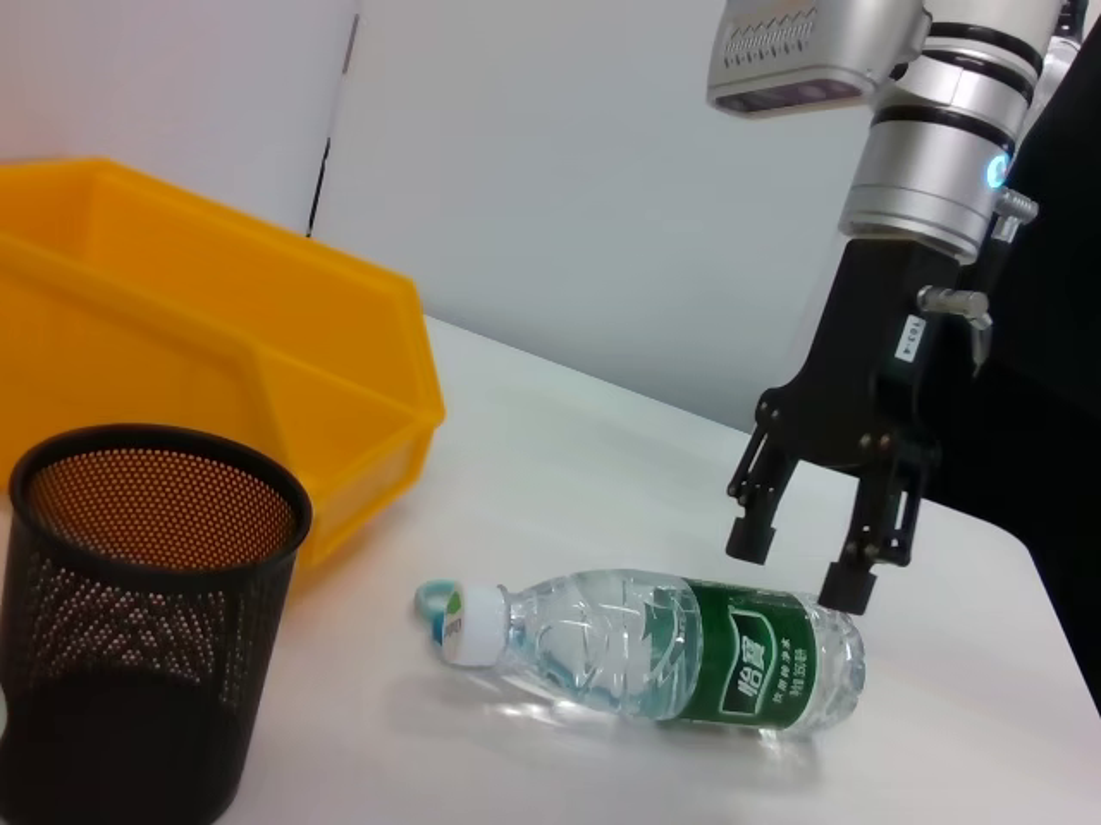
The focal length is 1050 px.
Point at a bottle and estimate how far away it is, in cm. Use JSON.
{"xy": [651, 645], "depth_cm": 41.6}
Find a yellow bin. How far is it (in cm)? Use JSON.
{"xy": [162, 308], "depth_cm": 39.5}
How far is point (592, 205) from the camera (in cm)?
82.4
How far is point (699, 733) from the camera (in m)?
0.450
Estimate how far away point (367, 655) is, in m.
0.433
